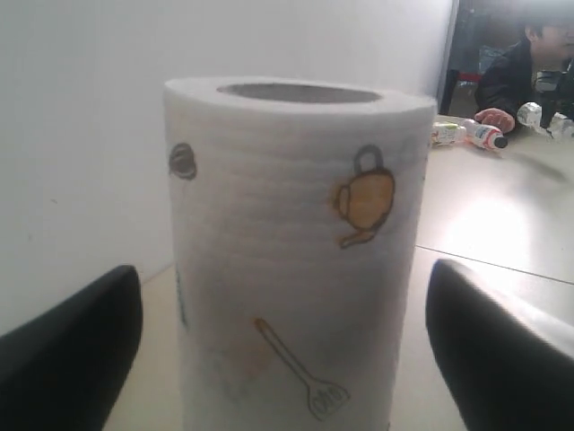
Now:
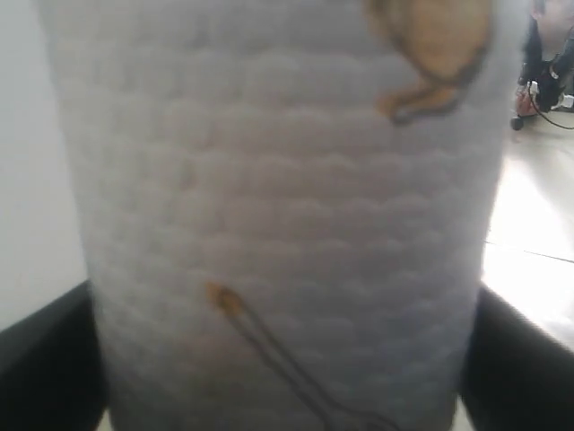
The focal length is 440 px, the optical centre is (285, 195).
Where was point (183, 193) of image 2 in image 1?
[245, 279]
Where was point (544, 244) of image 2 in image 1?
[509, 255]
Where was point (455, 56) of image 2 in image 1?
[367, 219]
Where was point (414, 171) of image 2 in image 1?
[352, 267]
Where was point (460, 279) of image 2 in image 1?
[382, 313]
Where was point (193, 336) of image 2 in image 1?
[246, 345]
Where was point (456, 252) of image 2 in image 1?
[378, 300]
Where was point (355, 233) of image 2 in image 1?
[326, 296]
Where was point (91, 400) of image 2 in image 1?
on the gripper
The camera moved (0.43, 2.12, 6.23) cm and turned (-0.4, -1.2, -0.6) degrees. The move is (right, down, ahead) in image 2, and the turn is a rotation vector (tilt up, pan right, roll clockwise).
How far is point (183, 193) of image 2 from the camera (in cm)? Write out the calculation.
In image 1: (245, 279)
Lens distortion: small
With the camera's turn undone = (245, 279) rotated by (0.4, 1.2, 0.6) degrees = (253, 275)
Shift in y = 275 - 193 = 82 px
Pixels from centre = 275 - 195 = 80 px
Depth = (focal length · move down - pixels from centre · move ahead) / shift = (440 · 2.12 - 80 · 6.23) / 82 = (932.8 - 498.4) / 82 = 434.4 / 82 = 5.3 cm
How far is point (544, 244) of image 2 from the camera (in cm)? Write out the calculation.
In image 1: (509, 255)
Lens distortion: small
With the camera's turn undone = (509, 255) rotated by (0.4, 1.2, 0.6) degrees = (520, 255)
Shift in x = 520 - 544 = -24 px
Pixels from centre = 520 - 285 = 235 px
Depth = (focal length · move right - pixels from centre · move ahead) / shift = (440 · 0.43 - 235 · 6.23) / (-24) = (189.2 - 1464.05) / (-24) = -1274.85 / (-24) = 53.1 cm
